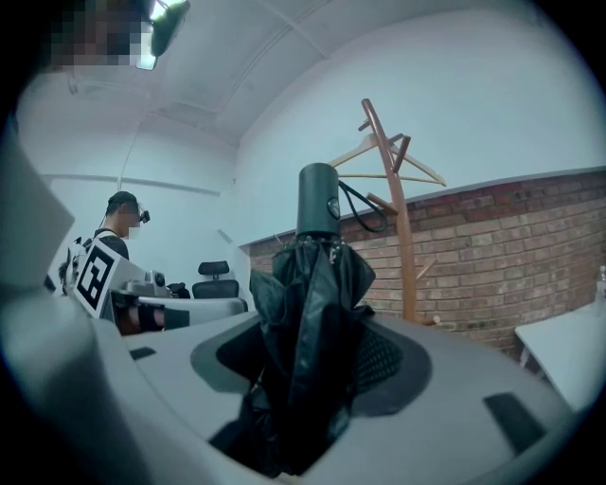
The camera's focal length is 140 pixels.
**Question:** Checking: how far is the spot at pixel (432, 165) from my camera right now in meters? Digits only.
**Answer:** 0.5

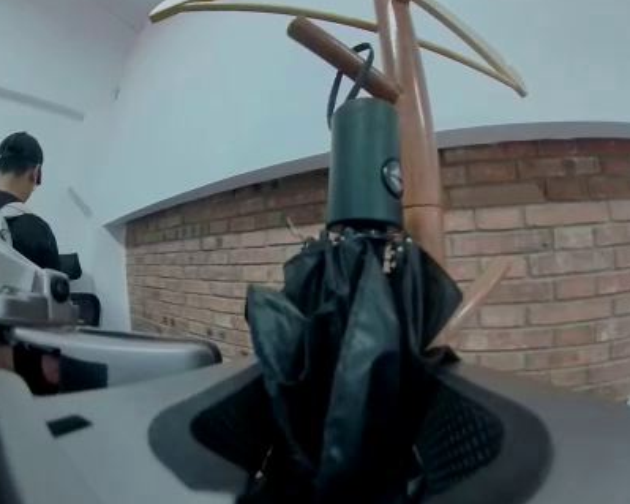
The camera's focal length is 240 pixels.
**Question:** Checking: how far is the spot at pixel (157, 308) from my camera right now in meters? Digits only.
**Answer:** 1.1

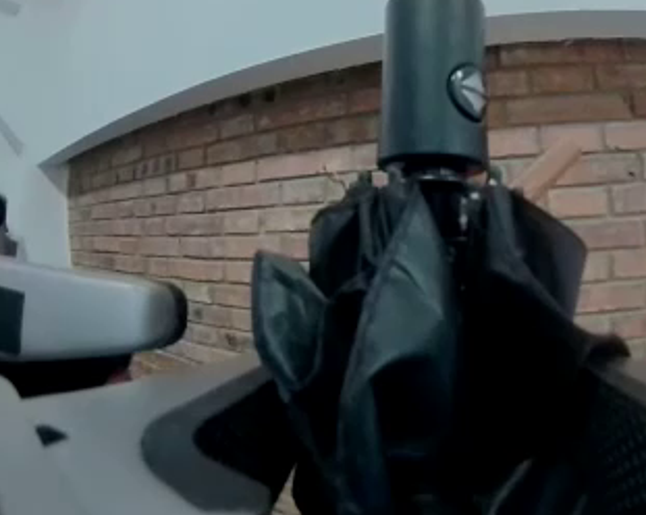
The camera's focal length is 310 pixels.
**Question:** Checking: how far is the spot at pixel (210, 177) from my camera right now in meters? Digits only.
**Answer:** 0.8

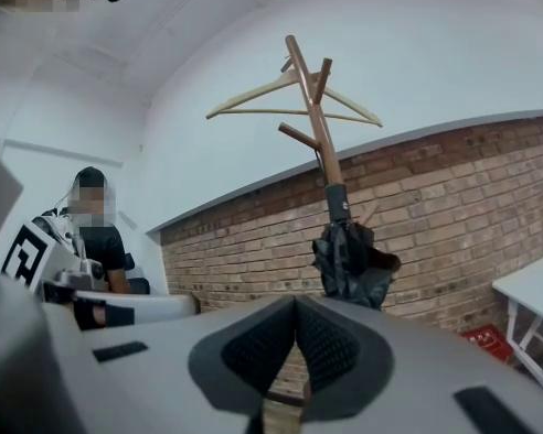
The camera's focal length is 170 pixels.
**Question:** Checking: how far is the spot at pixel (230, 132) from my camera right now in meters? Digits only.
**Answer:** 0.9

